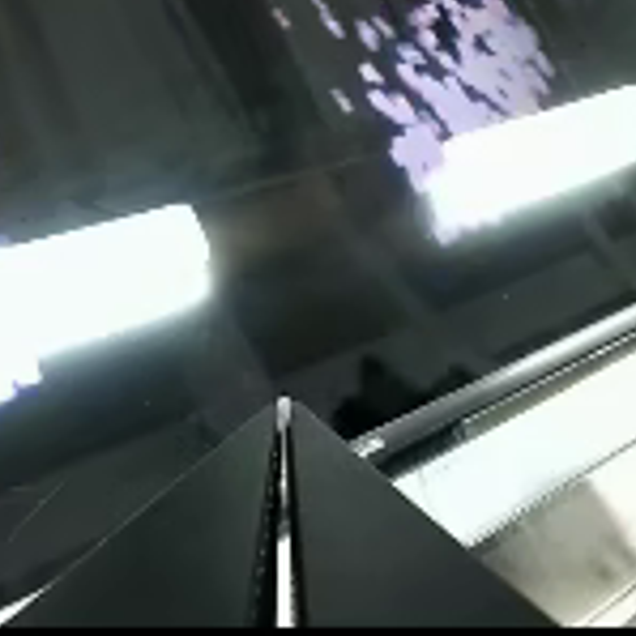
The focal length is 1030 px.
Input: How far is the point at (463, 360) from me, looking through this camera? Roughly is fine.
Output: Looks like 49 centimetres.
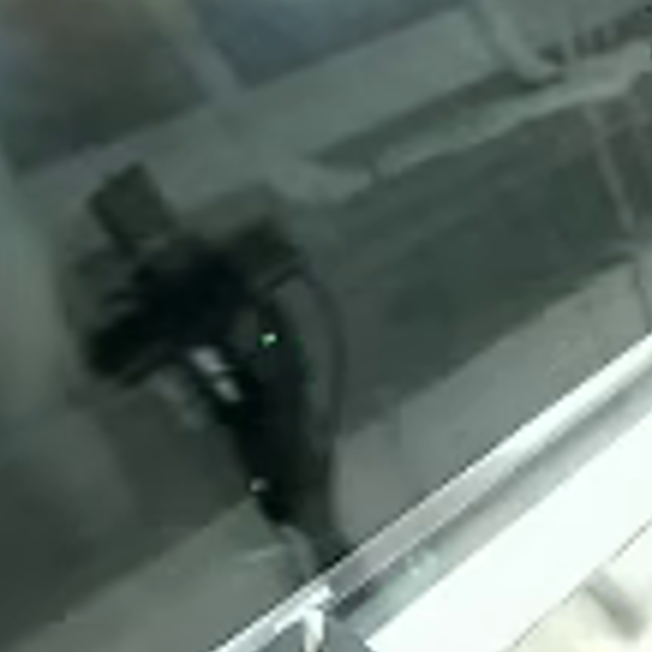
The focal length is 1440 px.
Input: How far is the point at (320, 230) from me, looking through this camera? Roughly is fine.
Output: Looks like 51 centimetres.
